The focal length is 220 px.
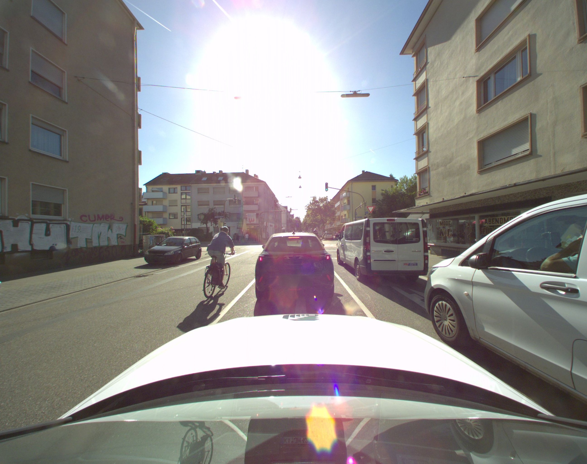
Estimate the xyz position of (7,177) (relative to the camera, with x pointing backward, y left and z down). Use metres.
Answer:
(-8.25, 10.89, -1.98)

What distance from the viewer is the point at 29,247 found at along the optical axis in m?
8.86

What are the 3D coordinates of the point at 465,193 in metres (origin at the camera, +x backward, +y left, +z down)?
(-9.80, -7.51, -1.64)

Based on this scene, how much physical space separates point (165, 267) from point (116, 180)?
701 centimetres

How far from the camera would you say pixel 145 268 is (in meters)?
10.3

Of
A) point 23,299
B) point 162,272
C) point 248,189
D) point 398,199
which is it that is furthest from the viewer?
point 248,189

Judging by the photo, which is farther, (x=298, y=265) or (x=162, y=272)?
(x=162, y=272)

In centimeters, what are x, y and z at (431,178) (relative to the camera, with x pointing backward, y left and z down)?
(-1366, -833, -318)

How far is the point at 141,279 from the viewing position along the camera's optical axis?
26.0 feet

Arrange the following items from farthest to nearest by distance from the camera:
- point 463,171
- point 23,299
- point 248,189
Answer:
1. point 248,189
2. point 463,171
3. point 23,299

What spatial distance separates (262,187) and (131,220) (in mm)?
34311

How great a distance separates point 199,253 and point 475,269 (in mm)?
14466

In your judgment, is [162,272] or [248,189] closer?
[162,272]

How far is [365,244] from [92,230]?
45.2 ft

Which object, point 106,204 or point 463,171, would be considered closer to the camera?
point 463,171

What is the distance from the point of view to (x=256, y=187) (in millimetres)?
47549

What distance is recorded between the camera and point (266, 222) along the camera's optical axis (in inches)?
1936

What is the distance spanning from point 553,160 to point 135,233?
2042 centimetres

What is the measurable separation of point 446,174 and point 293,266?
11974mm

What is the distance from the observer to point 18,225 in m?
8.45

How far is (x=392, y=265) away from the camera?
20.4 ft

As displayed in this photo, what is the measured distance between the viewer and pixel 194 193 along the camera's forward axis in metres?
47.5

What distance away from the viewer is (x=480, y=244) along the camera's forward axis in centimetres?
260
